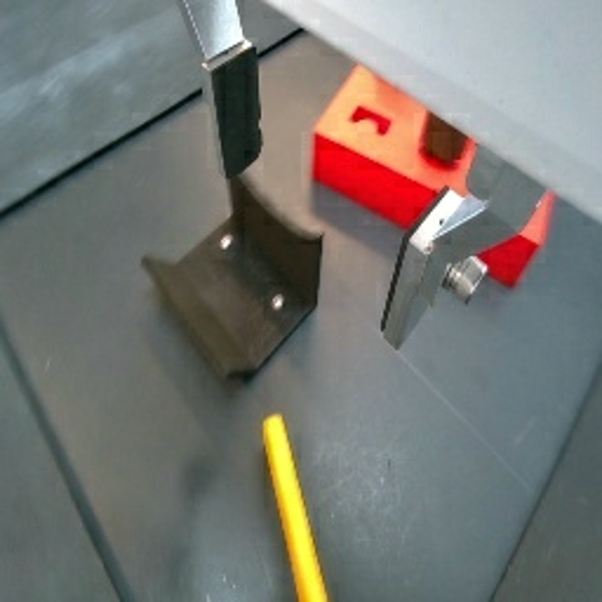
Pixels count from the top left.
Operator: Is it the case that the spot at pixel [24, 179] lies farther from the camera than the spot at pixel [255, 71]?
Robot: Yep.
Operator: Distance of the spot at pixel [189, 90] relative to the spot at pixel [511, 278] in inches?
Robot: Approximately 16.4 inches.
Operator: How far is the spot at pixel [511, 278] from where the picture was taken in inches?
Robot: Approximately 13.9 inches.
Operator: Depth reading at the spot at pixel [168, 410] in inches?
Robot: Approximately 11.9 inches.
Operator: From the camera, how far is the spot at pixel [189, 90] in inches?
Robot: Approximately 18.9 inches.
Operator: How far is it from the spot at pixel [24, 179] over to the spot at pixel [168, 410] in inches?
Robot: Approximately 10.6 inches.
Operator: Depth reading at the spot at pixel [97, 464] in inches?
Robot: Approximately 11.1 inches.
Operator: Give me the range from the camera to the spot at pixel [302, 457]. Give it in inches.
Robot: Approximately 11.3 inches.
